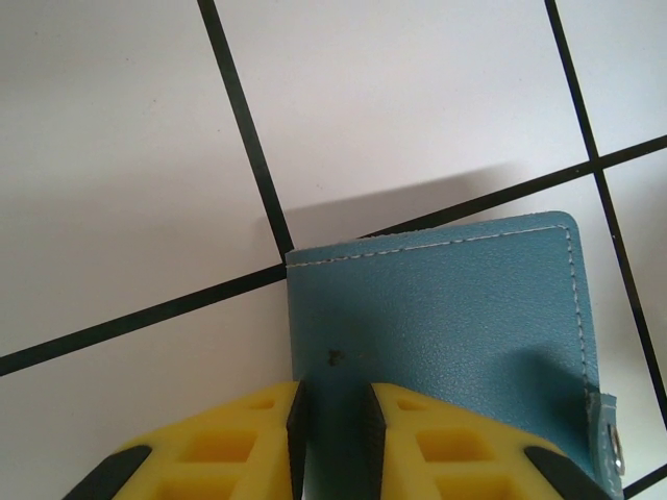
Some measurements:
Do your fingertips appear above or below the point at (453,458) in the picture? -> Above
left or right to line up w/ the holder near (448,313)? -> Right
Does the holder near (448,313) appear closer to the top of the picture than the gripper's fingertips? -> Yes
